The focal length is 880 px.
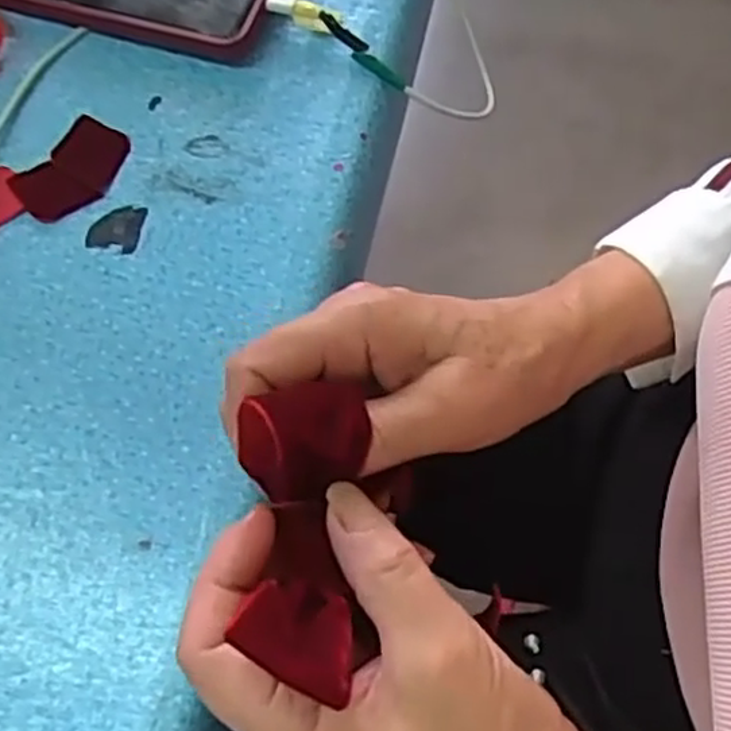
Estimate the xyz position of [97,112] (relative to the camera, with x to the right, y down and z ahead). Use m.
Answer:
(-0.138, -0.130, 0.459)

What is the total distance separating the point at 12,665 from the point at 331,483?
0.570 ft

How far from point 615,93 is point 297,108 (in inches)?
37.45

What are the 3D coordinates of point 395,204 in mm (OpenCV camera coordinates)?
(42, -222, 1211)

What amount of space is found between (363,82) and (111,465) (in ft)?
0.754

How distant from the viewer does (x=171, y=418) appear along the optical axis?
39.9 cm

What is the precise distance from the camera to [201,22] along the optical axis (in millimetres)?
457

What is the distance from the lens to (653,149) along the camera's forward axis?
1.254 m

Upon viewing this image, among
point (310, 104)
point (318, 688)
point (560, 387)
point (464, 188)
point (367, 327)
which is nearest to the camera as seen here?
point (318, 688)

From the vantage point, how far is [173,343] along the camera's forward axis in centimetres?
41.1

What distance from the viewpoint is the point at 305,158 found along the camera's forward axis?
0.442 metres

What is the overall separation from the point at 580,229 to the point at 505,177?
130 mm

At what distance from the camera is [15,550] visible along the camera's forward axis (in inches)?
14.83

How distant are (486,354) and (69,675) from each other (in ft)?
0.700

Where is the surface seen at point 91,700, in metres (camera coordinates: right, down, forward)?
(-0.108, 0.132, 0.358)

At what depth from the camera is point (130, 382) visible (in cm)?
40.6

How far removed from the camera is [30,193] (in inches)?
17.23

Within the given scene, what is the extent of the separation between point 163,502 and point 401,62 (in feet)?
0.867

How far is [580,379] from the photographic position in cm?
33.0

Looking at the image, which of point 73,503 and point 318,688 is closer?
point 318,688

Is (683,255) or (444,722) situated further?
(683,255)

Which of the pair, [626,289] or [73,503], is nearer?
[626,289]

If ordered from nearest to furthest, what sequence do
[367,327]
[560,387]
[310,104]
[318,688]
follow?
[318,688] → [367,327] → [560,387] → [310,104]
